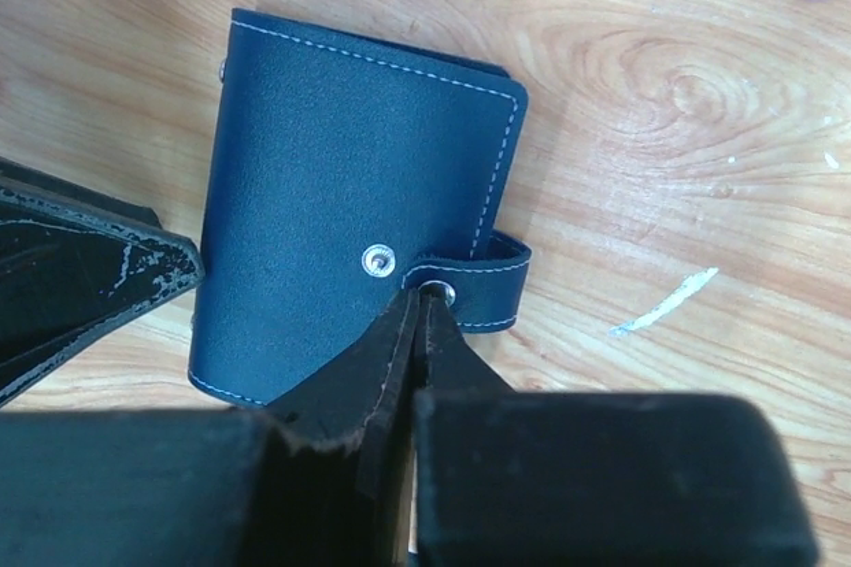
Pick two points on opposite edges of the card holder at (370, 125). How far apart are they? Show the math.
True size ≈ 8.4 cm
Edge pixels: (207, 203), (515, 238)
Size in the image = sqrt((515 - 207)^2 + (238 - 203)^2) = 310 px
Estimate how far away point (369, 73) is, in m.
0.139
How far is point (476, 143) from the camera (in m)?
0.141
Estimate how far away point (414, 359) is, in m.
0.112
